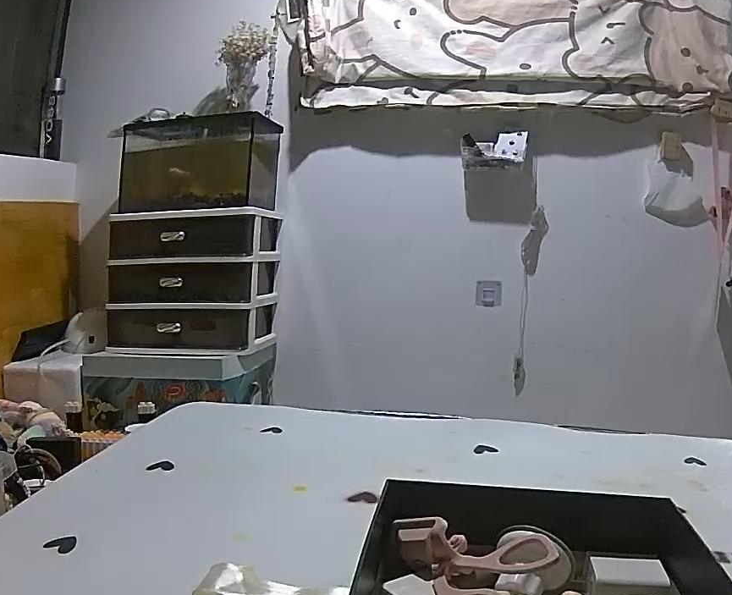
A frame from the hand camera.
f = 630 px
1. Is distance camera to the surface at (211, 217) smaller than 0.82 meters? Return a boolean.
false
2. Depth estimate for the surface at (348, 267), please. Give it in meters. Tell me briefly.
Its depth is about 1.42 meters.
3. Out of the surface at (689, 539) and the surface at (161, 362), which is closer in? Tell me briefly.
Pretty sure it's the surface at (689, 539).
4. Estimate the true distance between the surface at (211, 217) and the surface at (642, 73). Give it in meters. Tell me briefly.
0.95 meters
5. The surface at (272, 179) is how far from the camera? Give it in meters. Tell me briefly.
It's about 1.38 meters away.
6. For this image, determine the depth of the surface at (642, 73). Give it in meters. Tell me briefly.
That's 1.24 meters.
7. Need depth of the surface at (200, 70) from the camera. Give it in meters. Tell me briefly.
1.44 meters.
